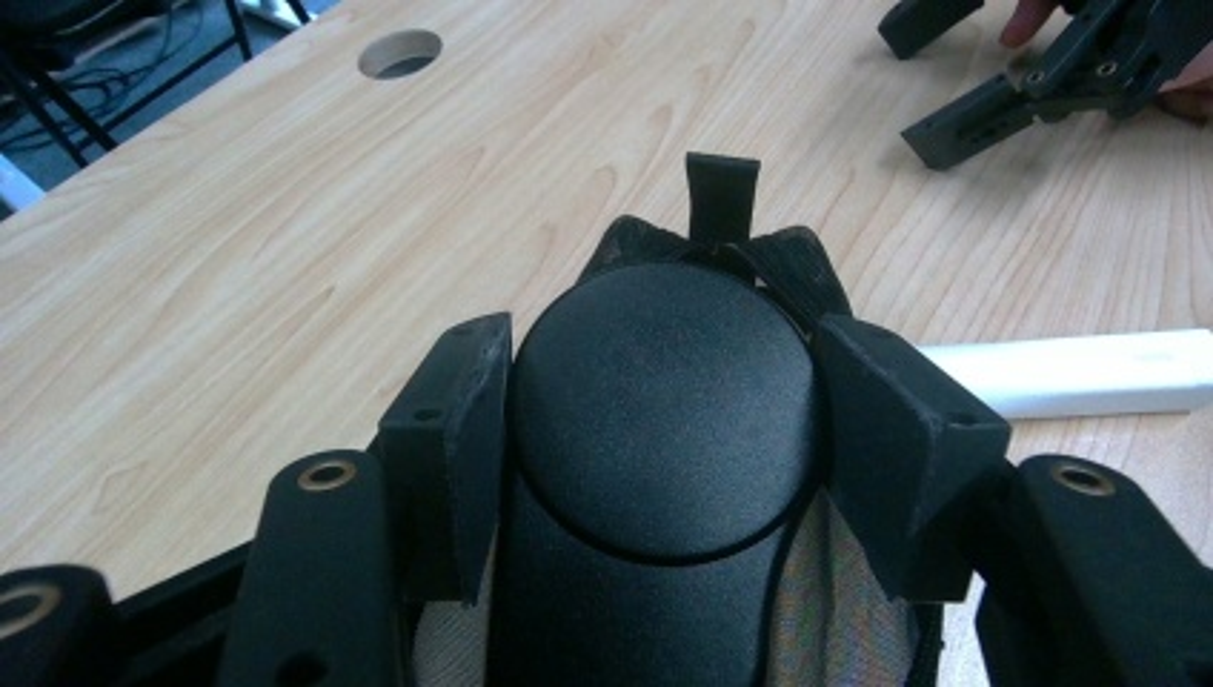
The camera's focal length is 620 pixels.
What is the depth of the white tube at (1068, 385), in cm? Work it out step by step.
Actual size ~ 2.3 cm
Edges: (1066, 339), (1070, 416)
Size in pixels = sqrt((1070 - 1066)**2 + (416 - 339)**2) = 77 px
Depth = focal length * actual size / size in pixels = 620 * 2.3 / 77 = 18.5 cm
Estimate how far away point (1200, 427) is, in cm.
18.7
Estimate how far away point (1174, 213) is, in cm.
23.2
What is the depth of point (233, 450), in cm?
22.1
